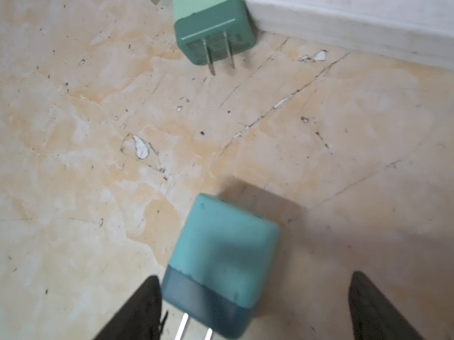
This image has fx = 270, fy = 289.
<question>Supposing the image were spun a quarter turn twice, would the white power strip seen at 406,5 lie to the left or right of the loose teal plug seen at 224,262?
[A] left
[B] right</question>
<answer>[A] left</answer>
<question>To keep a tool well away from the white power strip seen at 406,5, on which side of the loose teal plug seen at 224,262 should it wait, right or left in the image?
[A] right
[B] left</question>
<answer>[B] left</answer>
